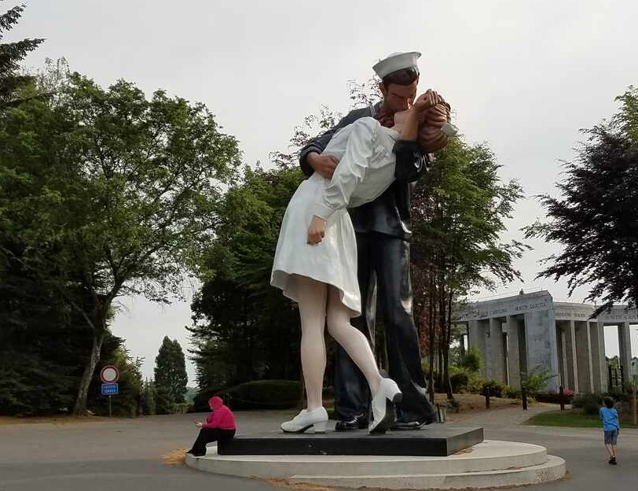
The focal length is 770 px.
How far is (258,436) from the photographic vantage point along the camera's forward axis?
792 centimetres

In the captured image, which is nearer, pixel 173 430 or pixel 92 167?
pixel 173 430

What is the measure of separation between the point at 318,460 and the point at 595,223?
64.4ft

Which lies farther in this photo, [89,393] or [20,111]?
[89,393]

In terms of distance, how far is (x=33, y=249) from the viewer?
2640 centimetres

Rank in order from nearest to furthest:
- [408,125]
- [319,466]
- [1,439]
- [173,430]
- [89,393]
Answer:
[319,466] < [408,125] < [1,439] < [173,430] < [89,393]

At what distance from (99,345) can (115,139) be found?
24.7 feet

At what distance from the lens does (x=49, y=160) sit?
25599 millimetres

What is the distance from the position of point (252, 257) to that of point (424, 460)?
918 inches

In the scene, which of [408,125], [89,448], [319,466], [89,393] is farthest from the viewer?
[89,393]

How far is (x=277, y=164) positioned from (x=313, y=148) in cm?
2404

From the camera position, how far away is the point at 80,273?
27798 mm

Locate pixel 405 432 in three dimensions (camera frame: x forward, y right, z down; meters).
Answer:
(7.66, 0.87, 1.86)

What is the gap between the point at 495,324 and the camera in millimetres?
50065

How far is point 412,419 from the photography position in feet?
27.4

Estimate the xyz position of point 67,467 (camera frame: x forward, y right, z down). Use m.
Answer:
(8.65, -2.82, 2.49)

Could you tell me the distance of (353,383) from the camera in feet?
28.7

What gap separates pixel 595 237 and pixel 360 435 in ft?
62.6

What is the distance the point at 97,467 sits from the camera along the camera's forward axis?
861cm

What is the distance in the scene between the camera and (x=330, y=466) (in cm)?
673

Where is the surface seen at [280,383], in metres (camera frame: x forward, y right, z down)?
(31.69, -1.60, 5.68)

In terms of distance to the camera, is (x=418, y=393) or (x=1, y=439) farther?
(x=1, y=439)

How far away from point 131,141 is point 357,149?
19.2 metres
